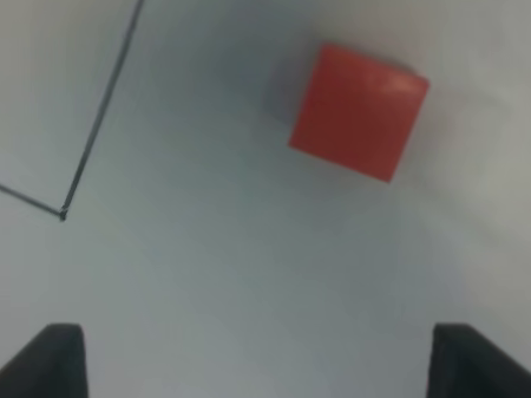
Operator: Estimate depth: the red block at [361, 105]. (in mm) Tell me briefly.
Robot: Roughly 259 mm from the viewpoint.
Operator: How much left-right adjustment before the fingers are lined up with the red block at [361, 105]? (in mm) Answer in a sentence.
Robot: I'd say 40 mm right.
